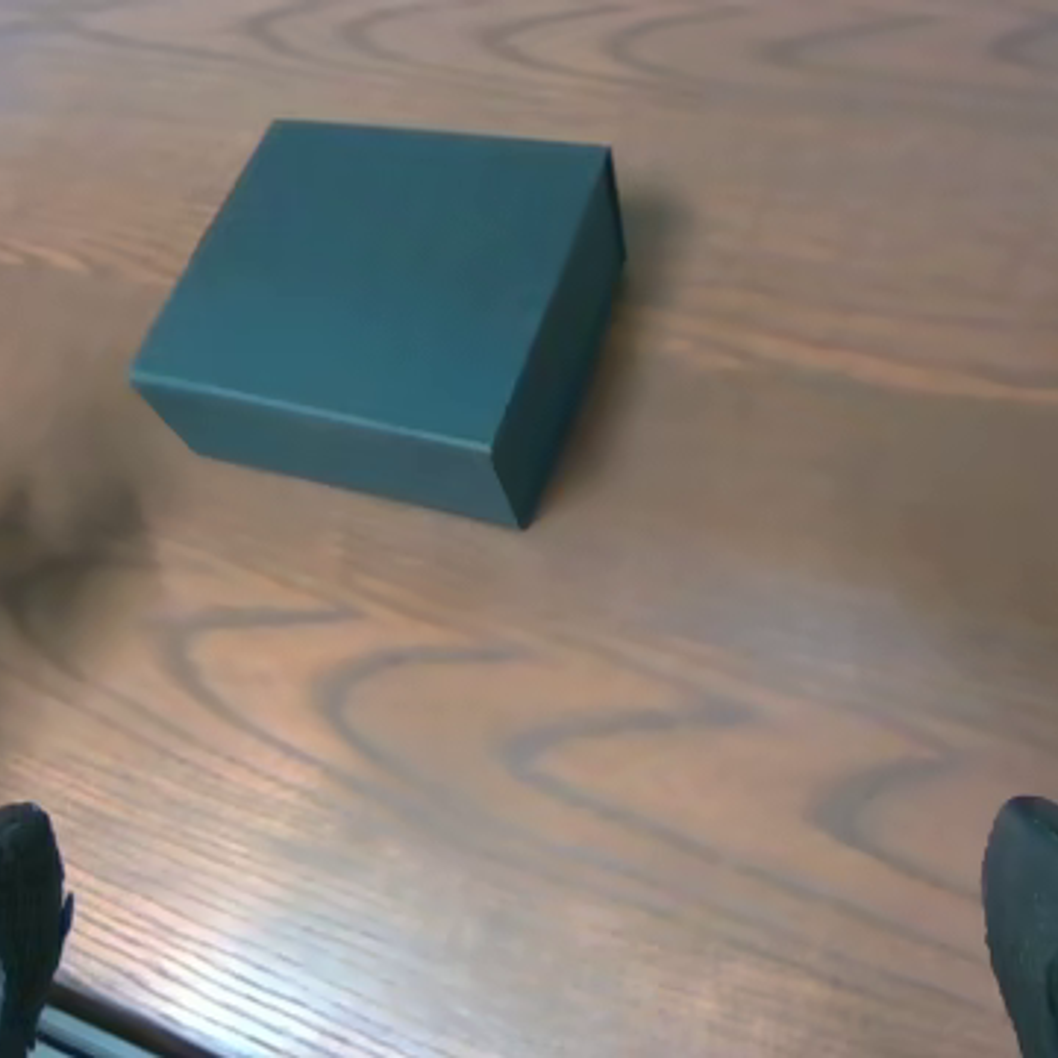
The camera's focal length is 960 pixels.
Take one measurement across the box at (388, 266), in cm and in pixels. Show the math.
Actual size ≈ 18.9 cm
Edges: (338, 483), (419, 133)
Size in the image = √((419 - 338)² + (483 - 133)²) = 359 px
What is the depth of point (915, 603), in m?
0.427
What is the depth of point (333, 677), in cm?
46.8
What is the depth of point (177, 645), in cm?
49.3
